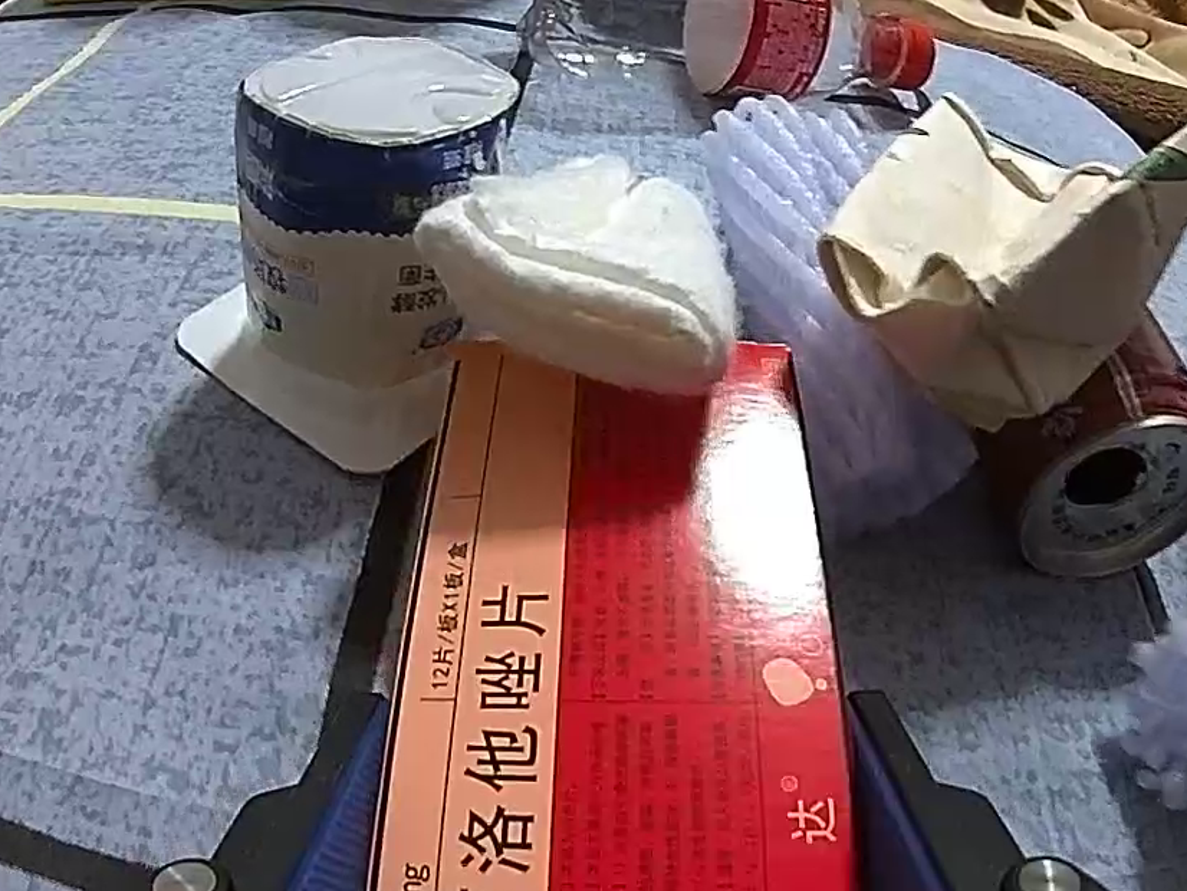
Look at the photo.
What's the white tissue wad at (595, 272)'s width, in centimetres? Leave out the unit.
4.4

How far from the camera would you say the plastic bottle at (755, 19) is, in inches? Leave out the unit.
10.1

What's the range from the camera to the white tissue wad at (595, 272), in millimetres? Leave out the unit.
117

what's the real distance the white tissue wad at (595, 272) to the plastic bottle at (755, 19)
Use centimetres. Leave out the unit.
19.2

